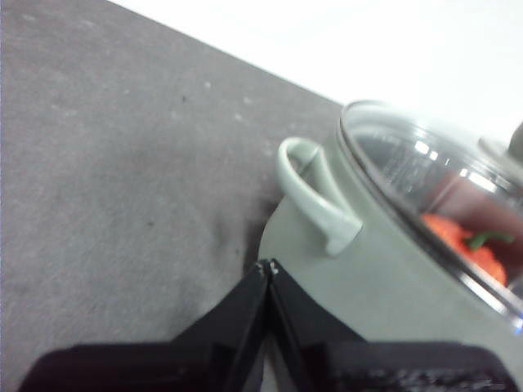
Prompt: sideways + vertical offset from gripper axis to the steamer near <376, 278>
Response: 5.1 centimetres to the right and 2.5 centimetres down to line up with the steamer near <376, 278>.

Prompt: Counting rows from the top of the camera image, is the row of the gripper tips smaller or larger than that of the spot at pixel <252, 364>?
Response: The row number is smaller for the gripper tips.

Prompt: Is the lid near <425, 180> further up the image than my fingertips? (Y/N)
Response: Y.

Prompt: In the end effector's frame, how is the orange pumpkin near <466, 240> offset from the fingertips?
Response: The hand-frame displacement from the fingertips to the orange pumpkin near <466, 240> is 15.5 centimetres to the right, 6.3 centimetres down and 14.6 centimetres forward.

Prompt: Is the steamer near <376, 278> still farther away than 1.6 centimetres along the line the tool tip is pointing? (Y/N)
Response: Y

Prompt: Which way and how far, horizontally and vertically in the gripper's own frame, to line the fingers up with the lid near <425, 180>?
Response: To center the lid near <425, 180> on the tool axis, the gripper moves 14.0 centimetres to the right and 3.1 centimetres down.

